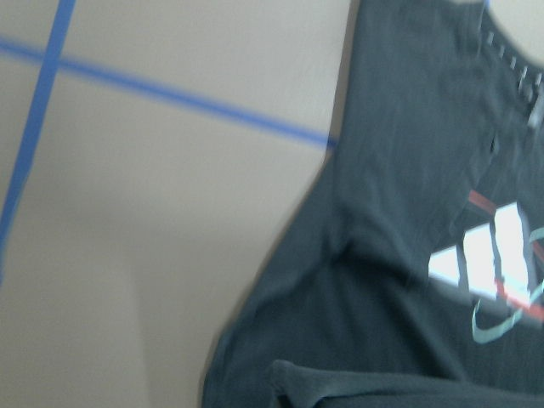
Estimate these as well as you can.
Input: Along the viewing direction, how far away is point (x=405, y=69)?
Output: 38.3cm.
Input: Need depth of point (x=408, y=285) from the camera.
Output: 35.7cm.
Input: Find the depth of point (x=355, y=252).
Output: 34.1cm.
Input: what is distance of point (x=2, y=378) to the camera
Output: 24.2cm.
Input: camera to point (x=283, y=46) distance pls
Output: 34.0cm.
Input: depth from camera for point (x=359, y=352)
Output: 33.1cm.
